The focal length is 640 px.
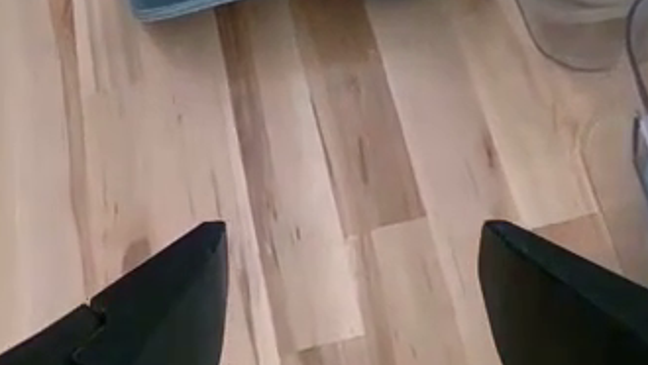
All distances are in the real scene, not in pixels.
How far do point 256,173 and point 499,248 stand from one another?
255mm

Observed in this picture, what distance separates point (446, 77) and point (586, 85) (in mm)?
72

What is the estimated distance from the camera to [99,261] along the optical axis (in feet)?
1.120

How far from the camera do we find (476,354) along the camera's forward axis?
30.9 cm

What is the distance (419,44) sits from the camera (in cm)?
35.6

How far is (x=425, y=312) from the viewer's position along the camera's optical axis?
12.45 inches

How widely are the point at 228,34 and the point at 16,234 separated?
0.164 meters

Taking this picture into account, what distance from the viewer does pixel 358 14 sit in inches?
14.39

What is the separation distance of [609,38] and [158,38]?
256 mm

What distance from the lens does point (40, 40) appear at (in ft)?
1.265

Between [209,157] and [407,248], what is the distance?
117mm

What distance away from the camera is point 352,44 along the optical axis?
1.183 ft

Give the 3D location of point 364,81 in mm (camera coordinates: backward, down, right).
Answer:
(-353, -57, 22)

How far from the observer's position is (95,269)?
341 millimetres

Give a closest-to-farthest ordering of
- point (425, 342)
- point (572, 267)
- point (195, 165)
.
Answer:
point (572, 267)
point (425, 342)
point (195, 165)

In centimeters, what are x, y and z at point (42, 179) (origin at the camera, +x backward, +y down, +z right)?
(-35.9, -0.2, -16.0)

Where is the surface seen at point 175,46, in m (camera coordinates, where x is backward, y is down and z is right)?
(-0.373, -0.081, -0.088)

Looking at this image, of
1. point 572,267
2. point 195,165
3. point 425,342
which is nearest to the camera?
point 572,267

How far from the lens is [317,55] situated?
36.1 centimetres

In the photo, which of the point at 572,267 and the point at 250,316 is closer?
the point at 572,267

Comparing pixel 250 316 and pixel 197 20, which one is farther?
pixel 197 20

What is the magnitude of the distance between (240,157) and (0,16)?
0.626 feet

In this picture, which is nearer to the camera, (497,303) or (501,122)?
(497,303)
